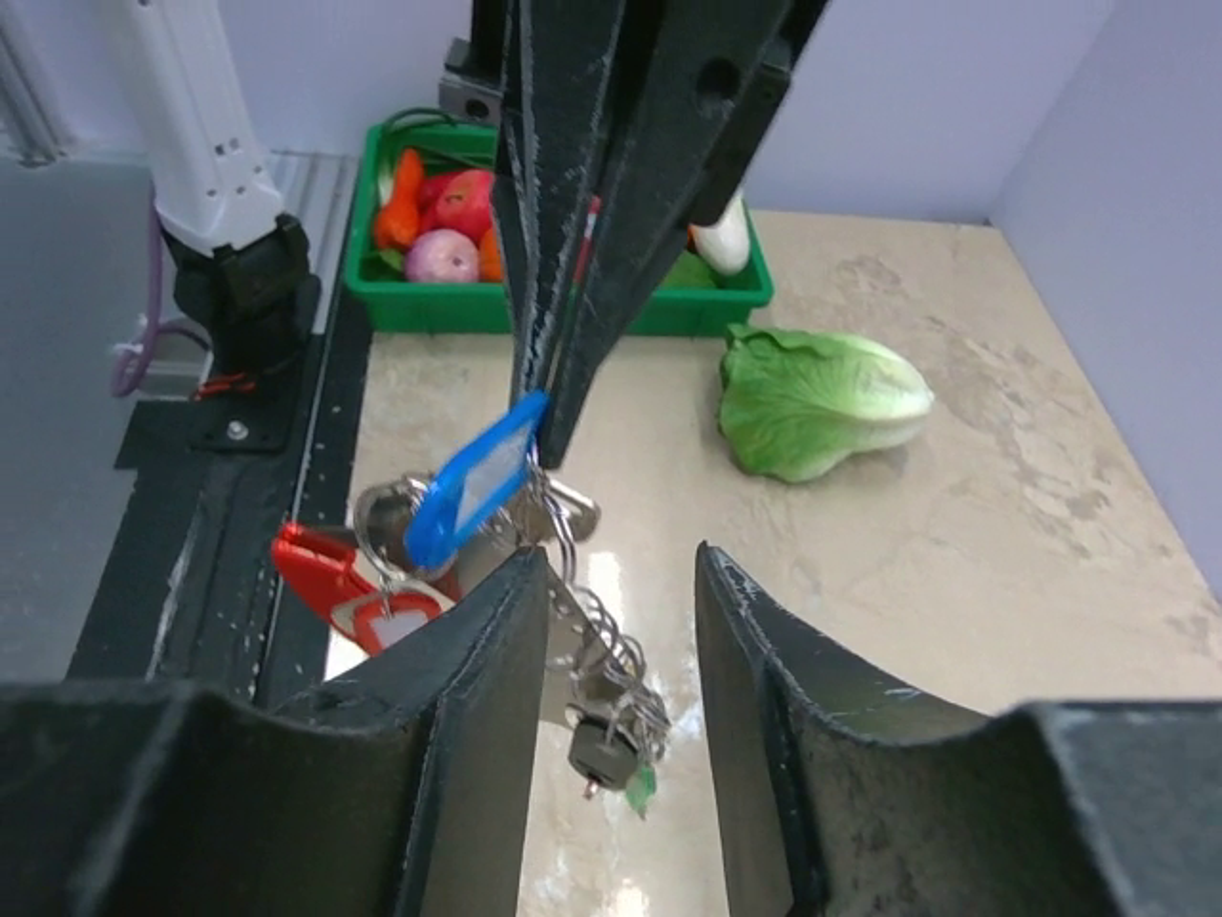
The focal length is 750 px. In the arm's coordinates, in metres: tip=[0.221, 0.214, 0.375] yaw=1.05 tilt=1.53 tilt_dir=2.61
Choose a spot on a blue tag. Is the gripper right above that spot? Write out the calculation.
Blue tag: pixel (478, 482)
Spot straight below the gripper: (532, 874)
Gap right in the image: about -0.028 m
Gap up in the image: about 0.004 m
Image right, in the arm's axes = (cos(yaw), sin(yaw)) = (cos(1.05), sin(1.05)) = (0.498, 0.867)
Image up, in the arm's axes = (-sin(yaw), cos(yaw)) = (-0.867, 0.498)
Move = gap right * image right + gap up * image up = -0.028 * (0.498, 0.867) + 0.004 * (-0.867, 0.498) = (-0.017, -0.022) m
Target = tip + move = (0.221, 0.214) + (-0.017, -0.022) = (0.204, 0.192) m
Distance to move = sqrt((-0.017)^2 + (-0.022)^2) = 0.028 m
Lined up (within 0.02 m)? 0.028 >= 0.02, so no
